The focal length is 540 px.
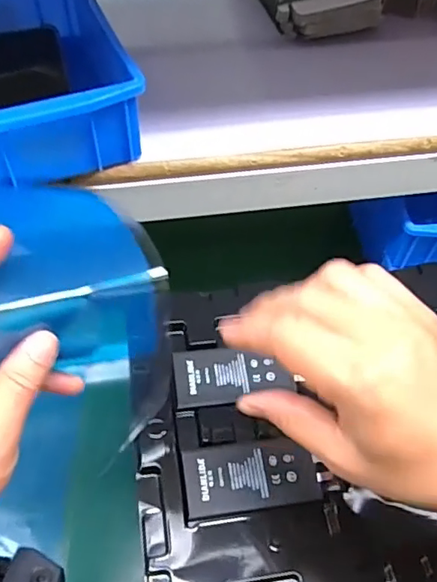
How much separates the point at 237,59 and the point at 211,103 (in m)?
0.045

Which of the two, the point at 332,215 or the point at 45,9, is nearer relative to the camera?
the point at 45,9

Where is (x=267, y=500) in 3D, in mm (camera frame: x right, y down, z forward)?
(30, 131, 334)

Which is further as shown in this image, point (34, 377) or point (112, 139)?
point (112, 139)

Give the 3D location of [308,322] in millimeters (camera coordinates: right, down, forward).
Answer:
(38, 14, 231)

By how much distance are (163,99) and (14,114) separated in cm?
16.0

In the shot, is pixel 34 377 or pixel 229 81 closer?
pixel 34 377

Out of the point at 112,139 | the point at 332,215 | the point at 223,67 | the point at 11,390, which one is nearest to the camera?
the point at 11,390

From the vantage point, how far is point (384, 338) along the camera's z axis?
21.7 centimetres

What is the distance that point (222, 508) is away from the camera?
12.98 inches

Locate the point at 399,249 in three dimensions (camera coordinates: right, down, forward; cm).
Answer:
(17.6, -4.0, 52.5)

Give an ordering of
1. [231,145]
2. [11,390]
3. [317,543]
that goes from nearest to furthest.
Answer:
[11,390] < [317,543] < [231,145]

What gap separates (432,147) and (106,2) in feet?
1.141

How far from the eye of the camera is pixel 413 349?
0.713 ft

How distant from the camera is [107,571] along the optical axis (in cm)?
44.0

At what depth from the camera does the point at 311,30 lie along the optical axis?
0.462 meters

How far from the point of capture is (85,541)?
448 millimetres

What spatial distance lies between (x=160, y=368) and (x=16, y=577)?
15.6cm

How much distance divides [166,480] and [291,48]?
36.9 centimetres

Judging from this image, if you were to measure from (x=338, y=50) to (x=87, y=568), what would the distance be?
49.2 cm

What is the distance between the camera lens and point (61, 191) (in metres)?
0.381

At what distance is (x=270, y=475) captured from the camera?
343 mm

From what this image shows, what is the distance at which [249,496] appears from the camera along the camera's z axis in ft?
1.098
